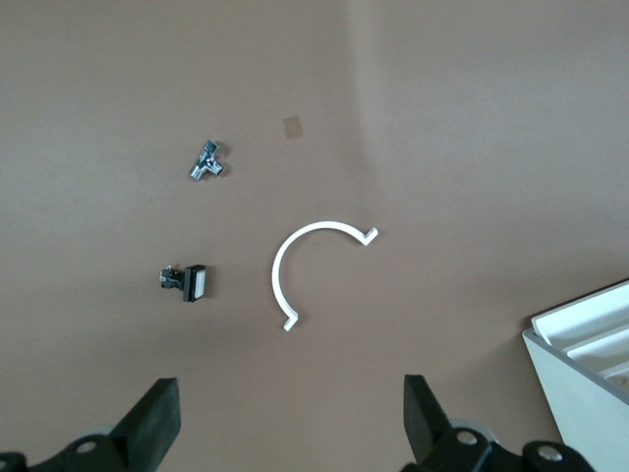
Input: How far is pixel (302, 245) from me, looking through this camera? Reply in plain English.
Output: Pixel (302, 245) is at a depth of 56.7 centimeters.
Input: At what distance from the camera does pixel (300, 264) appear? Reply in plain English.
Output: The z-distance from the camera to pixel (300, 264) is 57.0 centimeters.
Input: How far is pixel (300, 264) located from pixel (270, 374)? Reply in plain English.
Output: distance from pixel (300, 264) to pixel (270, 374) is roughly 17.9 centimeters
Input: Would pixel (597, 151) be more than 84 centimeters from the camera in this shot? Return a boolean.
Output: false
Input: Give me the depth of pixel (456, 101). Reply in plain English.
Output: From where the picture was taken, pixel (456, 101) is about 54.3 centimeters away.
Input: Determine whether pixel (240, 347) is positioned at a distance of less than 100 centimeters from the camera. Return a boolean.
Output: true
